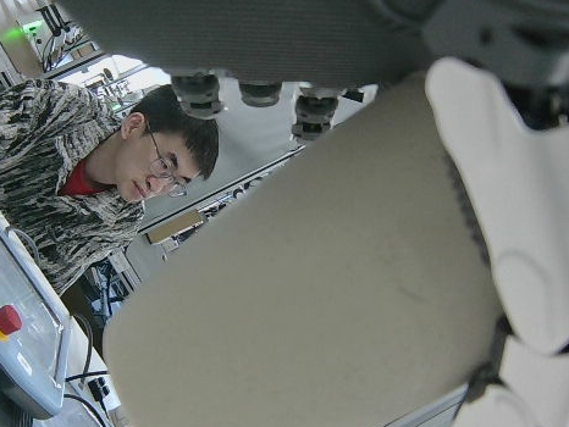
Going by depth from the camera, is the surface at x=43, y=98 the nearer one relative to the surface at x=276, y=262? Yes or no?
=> no
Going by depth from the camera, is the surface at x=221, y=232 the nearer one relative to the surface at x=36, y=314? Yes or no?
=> yes
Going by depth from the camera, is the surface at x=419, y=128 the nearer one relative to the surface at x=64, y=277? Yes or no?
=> yes
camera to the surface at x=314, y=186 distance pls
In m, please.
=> Maybe 0.11 metres.
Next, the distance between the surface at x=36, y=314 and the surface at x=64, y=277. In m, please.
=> approx 0.58 metres
